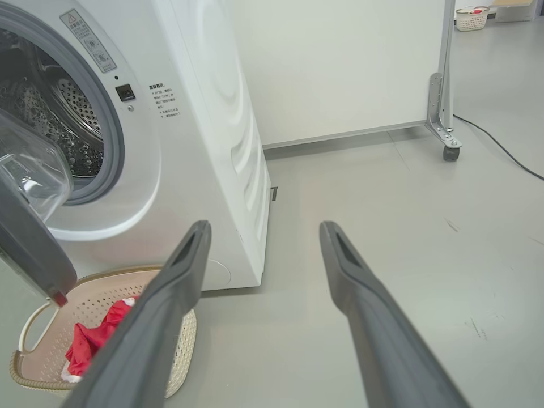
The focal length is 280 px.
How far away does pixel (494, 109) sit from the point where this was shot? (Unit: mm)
About 1170 mm
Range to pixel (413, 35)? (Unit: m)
About 0.907 m
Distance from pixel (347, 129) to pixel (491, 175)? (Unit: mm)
About 482 mm
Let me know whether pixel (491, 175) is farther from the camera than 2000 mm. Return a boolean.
False
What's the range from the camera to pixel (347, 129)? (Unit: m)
About 1.102 m
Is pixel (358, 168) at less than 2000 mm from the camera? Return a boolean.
True
